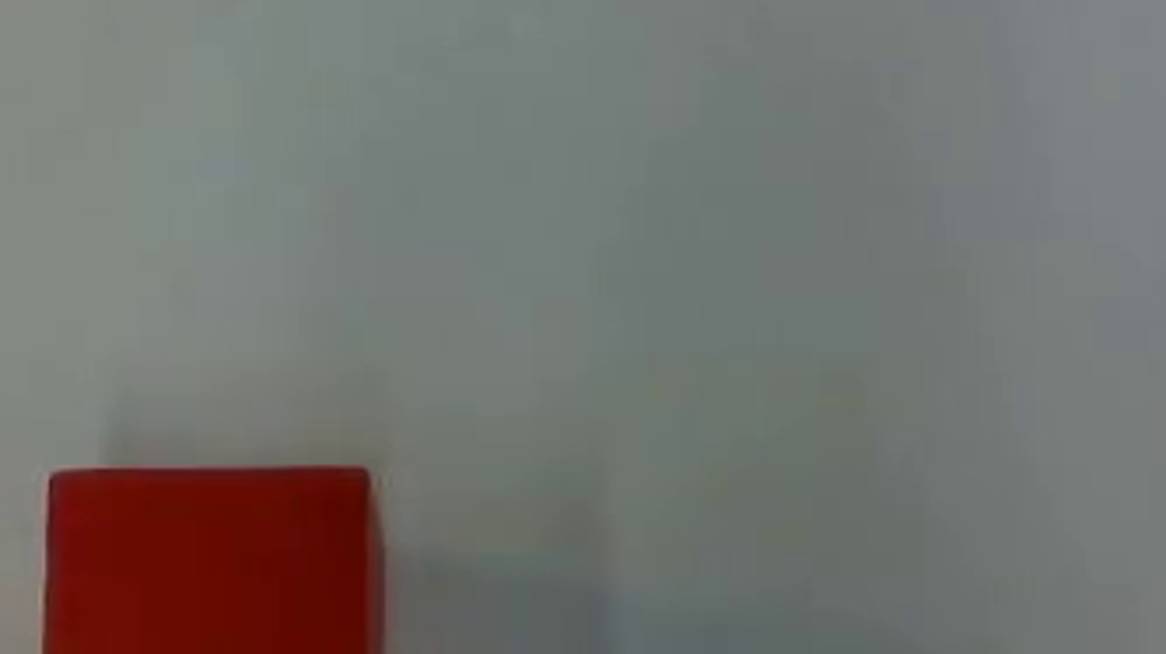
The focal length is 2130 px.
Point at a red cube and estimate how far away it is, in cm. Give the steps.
Pixel: (204, 638)
Endpoints: (43, 641), (383, 641)
Size in pixels = 383 − 43 = 340 px
Real size ≈ 4.9 cm
Distance = focal length × real size / size in pixels = 2130 × 4.9 / 340 = 30.7 cm
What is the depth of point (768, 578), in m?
0.353
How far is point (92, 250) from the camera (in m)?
0.372
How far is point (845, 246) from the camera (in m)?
0.366
